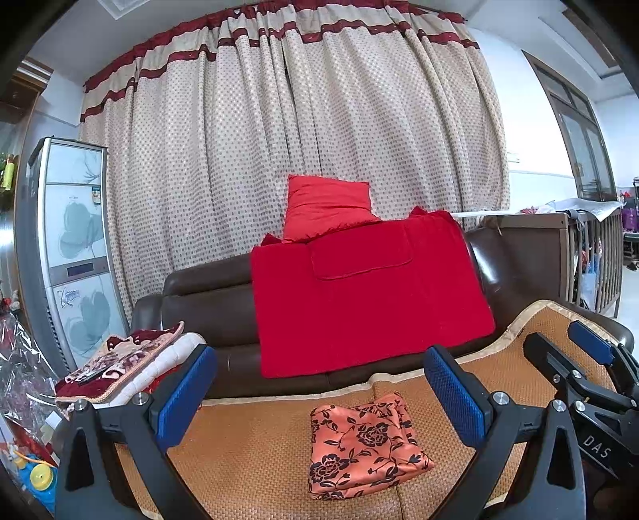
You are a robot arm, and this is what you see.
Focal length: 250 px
- More than 2 m between the camera and the spot at (x=257, y=195)? Answer yes or no.
= no
- What's the z-distance of the spot at (x=477, y=375) from the camera, in m? Number only.
= 0.562
- Estimate the true distance between the spot at (x=397, y=106) and the spot at (x=522, y=341). (Unit: m) Number only.
= 1.223
- Judging from the image, how far is the spot at (x=399, y=233) from the spot at (x=199, y=180), in m? Number only.
= 0.968
- Give me the depth of the spot at (x=522, y=341). (Unit: m) Number only.
= 0.593
- I want to know how far the spot at (x=399, y=233) is from the camera. (Unit: m) Number only.
= 0.926
- Is it the spot at (x=199, y=180) or the spot at (x=497, y=280) that's farther from the camera?
= spot at (x=199, y=180)
- Camera distance of the spot at (x=397, y=106), in m? Number only.
= 1.020
